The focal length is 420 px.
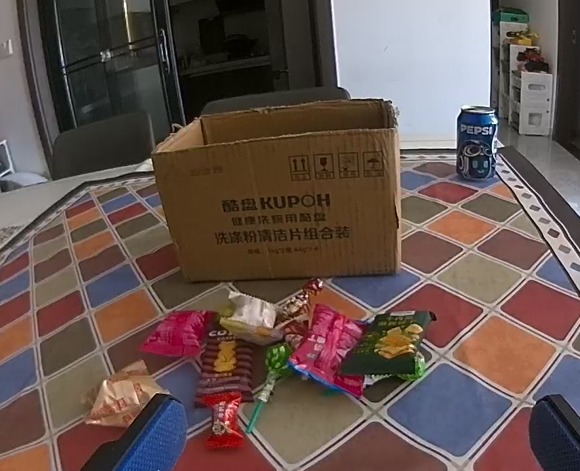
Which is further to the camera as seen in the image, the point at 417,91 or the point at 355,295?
the point at 417,91

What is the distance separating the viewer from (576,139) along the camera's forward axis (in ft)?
9.30

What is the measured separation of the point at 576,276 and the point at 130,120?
1125 mm

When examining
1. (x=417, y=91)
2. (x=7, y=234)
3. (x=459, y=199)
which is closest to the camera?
(x=459, y=199)

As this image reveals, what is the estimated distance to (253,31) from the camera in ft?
11.50

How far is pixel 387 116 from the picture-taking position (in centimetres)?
43.8

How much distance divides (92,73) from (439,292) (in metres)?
2.07

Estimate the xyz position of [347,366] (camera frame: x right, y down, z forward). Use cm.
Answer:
(3.8, 9.0, 27.6)

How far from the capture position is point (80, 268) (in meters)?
0.54

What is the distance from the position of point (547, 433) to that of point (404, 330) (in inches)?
8.53

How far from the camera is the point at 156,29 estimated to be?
1660 mm

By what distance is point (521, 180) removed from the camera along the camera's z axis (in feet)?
1.91

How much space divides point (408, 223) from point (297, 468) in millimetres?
344

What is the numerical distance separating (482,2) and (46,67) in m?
2.06

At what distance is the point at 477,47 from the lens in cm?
136.7

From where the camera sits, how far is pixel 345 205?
0.38m

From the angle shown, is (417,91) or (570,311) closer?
(570,311)

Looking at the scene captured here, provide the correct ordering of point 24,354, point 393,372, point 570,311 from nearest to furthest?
point 393,372 < point 570,311 < point 24,354

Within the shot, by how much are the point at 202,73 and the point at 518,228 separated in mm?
3603

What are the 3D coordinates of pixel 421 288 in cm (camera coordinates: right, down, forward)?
(12.6, 5.0, 38.5)

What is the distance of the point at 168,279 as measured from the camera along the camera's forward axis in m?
0.47

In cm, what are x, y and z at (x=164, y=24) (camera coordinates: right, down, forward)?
(-58.9, -94.1, 164.4)

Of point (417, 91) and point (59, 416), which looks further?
point (417, 91)
